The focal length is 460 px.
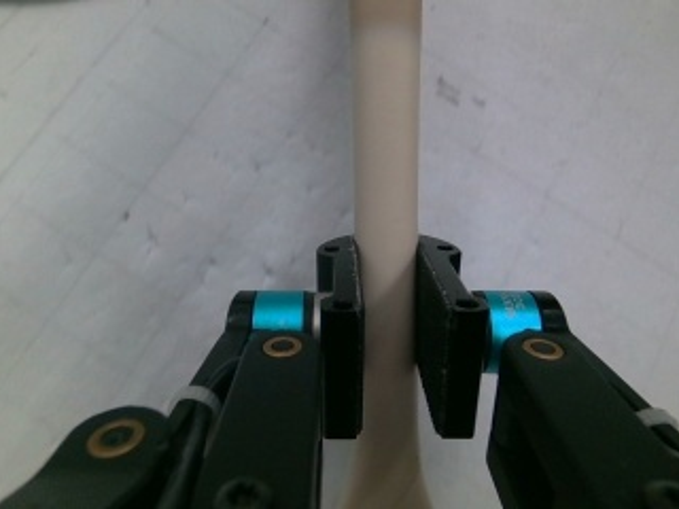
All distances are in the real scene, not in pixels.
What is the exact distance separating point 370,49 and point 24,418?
0.375 ft

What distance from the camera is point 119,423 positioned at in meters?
0.057

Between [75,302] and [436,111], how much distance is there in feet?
0.360

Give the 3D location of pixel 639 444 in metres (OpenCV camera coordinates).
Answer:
(0.033, 0.021, 0.050)

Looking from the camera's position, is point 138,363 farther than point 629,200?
No

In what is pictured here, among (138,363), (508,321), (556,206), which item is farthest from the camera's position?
(556,206)

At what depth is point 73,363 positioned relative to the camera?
11.1 centimetres

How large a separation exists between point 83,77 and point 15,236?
0.150 ft

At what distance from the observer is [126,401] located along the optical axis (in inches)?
4.39

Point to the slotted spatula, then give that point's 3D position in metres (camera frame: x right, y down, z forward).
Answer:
(385,160), at (0.008, -0.018, 0.086)

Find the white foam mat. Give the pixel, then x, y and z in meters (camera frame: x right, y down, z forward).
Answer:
[102, 160], at (-0.062, -0.025, 0.120)

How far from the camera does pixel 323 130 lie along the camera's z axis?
0.129m

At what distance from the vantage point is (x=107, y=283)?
0.378 feet

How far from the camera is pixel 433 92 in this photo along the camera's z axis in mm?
135

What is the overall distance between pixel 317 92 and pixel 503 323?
8.6 cm

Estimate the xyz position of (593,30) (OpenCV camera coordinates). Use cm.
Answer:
(8.0, -7.1, 14.5)

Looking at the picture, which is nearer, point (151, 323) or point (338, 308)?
point (338, 308)

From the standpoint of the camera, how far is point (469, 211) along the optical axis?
0.426ft

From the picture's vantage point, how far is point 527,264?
0.129 metres
